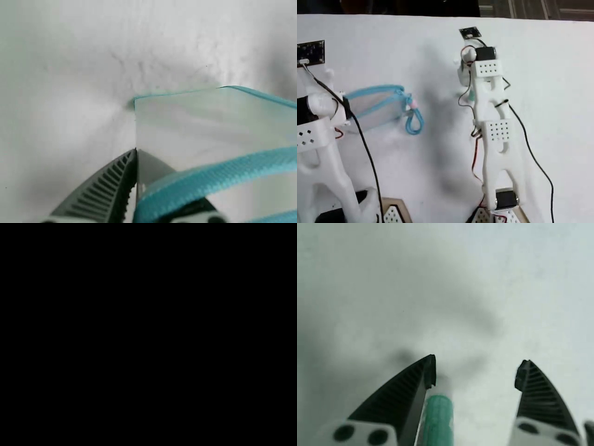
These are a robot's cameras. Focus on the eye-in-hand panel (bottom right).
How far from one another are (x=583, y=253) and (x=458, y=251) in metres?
0.080

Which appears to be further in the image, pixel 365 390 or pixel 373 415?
pixel 365 390

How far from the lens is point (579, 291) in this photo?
14.0 centimetres

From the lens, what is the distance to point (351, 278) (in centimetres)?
13.8

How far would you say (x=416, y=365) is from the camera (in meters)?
0.122

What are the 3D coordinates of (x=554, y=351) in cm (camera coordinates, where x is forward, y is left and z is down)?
(15.1, -7.5, 1.2)

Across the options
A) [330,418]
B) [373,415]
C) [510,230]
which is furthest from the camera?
[330,418]

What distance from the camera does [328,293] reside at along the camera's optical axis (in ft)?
0.460

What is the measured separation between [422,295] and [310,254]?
7.6 centimetres

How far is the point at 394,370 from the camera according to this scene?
15.5 centimetres

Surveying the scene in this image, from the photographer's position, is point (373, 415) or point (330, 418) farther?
point (330, 418)

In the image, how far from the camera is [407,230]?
5.12 inches

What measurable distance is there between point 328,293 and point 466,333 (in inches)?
3.82

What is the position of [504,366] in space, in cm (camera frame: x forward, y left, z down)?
(15.4, -4.1, 2.3)

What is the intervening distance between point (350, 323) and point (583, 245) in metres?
0.162

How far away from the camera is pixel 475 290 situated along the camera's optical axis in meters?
0.139

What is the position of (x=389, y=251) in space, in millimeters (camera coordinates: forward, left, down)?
(133, 39, -53)

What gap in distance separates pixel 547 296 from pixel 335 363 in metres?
0.157

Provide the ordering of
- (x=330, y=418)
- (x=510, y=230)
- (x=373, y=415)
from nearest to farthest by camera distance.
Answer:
(x=373, y=415) → (x=510, y=230) → (x=330, y=418)

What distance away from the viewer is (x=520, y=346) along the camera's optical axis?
150 mm

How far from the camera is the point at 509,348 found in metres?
0.151

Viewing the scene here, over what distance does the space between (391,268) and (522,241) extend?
85mm

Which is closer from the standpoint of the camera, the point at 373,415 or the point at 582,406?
the point at 373,415
